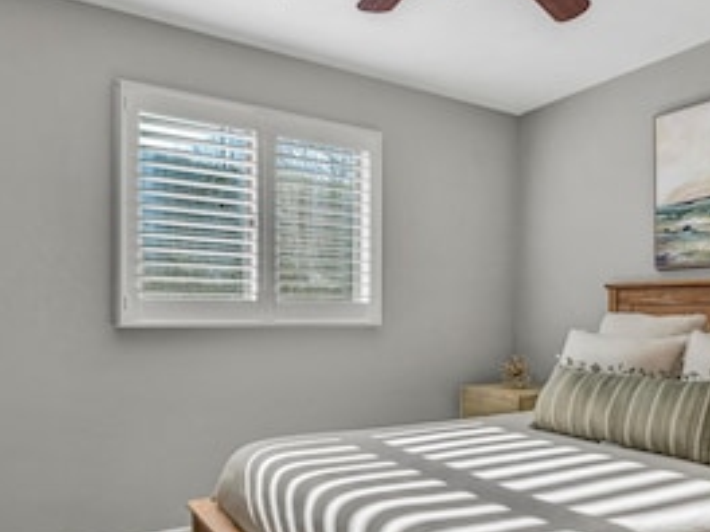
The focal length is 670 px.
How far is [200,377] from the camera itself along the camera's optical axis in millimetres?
3603

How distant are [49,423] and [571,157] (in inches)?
127

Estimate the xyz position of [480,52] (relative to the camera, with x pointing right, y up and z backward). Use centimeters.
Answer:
(72, 115, -367)

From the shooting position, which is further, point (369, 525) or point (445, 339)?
point (445, 339)

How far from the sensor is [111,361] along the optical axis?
344cm

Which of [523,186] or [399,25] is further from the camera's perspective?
[523,186]

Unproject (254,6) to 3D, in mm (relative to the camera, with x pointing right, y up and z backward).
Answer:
(-410, 1189, -3396)

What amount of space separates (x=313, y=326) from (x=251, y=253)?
0.53 metres

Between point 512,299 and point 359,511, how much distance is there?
3121 mm

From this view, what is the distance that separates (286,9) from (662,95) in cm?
202

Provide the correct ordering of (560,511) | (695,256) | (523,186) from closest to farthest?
1. (560,511)
2. (695,256)
3. (523,186)

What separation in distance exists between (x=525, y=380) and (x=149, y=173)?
8.16 ft

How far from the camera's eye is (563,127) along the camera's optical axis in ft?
14.0

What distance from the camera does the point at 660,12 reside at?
3.04 metres

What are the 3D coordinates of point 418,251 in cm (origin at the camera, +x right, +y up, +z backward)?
(44, 8, -425)

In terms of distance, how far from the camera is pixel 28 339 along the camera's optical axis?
3295mm

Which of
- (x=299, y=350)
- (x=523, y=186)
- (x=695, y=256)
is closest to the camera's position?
(x=695, y=256)

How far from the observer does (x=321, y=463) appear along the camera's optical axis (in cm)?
216

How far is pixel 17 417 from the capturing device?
10.6 feet

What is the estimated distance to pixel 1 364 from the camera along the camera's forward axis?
324 cm

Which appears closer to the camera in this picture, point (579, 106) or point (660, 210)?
point (660, 210)

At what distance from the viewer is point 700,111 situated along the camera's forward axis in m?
3.26

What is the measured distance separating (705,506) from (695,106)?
2485 millimetres
